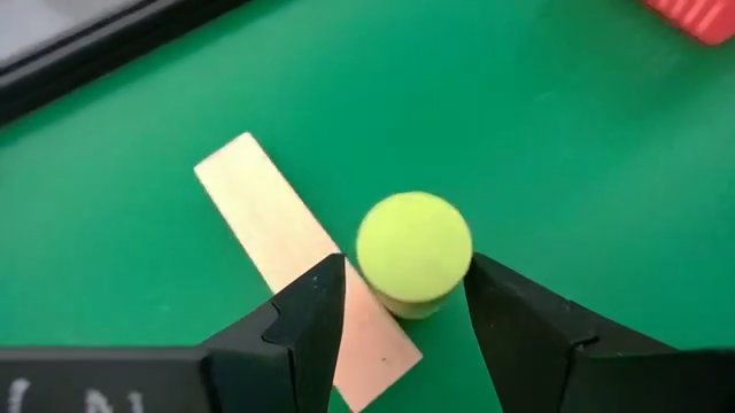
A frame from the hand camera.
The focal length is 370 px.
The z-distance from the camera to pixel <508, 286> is 8 cm.
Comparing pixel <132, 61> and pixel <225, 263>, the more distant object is pixel <132, 61>.
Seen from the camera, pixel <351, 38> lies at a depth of 21 cm.
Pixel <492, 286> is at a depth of 9 cm.
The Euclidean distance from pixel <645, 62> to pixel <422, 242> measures 16 cm.
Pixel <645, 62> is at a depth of 18 cm.
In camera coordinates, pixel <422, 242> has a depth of 11 cm.
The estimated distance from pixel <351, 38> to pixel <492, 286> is 17 cm.
